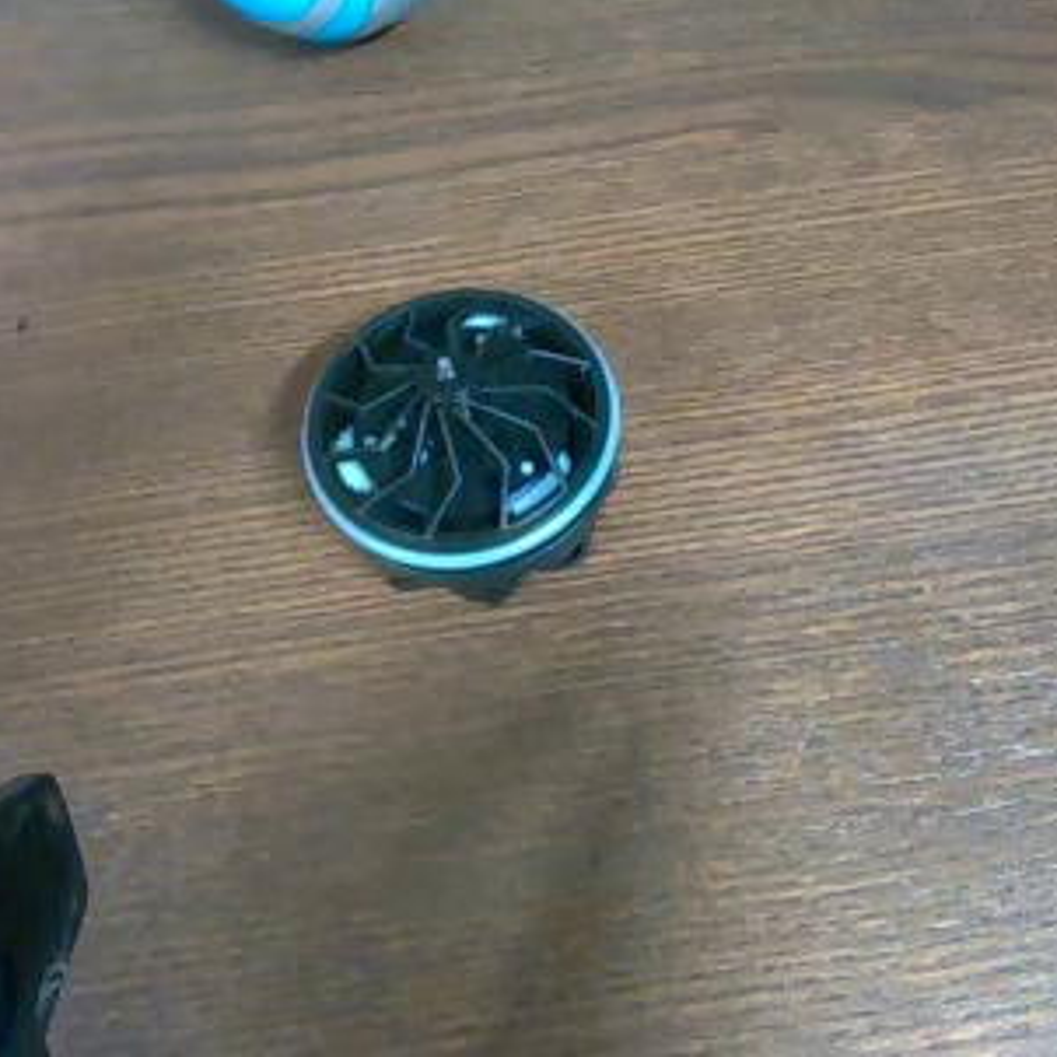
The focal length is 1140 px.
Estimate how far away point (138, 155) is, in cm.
24.9
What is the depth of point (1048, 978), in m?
0.165
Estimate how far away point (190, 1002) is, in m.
0.165
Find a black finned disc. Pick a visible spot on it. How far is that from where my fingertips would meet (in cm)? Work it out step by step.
Where the fingertips would meet: at (621, 839), depth: about 9.5 cm
Black finned disc: at (460, 446), depth: about 18.4 cm
Ahead = object depth - fingertip depth = 18.4 - 9.5 = 8.9 cm
Right of the fingertips: about -2.6 cm
Down from the fingertips: about -3.1 cm
Straight-line distance = sqrt(ahead^2 + right^2 + down^2) = sqrt(8.9^2 + (-2.6)^2 + (-3.1)^2) = 9.8 cm
